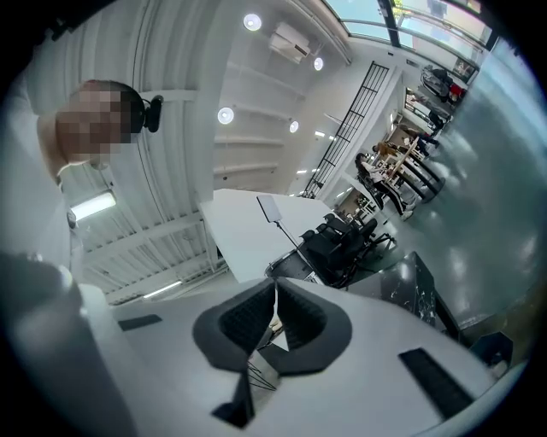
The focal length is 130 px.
Q: The ceiling located at 172,129 closer than 200 centimetres to the lens? Return a boolean.
A: true
Q: How far from the spot at pixel 301,133 is the ceiling located at 172,129? Round it. Don't use digits.
A: seven hundred thirteen centimetres
Q: So how much further back is the spot at pixel 276,148 than the spot at pixel 379,120, then? Round it. Don't use digits.
A: three hundred thirty-seven centimetres
Q: Say which is nearer to the lens: the spot at pixel 267,242 or the spot at pixel 301,133.
A: the spot at pixel 267,242
Q: Estimate the real-world distance between the spot at pixel 217,221 and the spot at pixel 379,120. Round it. Don't use digits.
A: six hundred eighty-eight centimetres
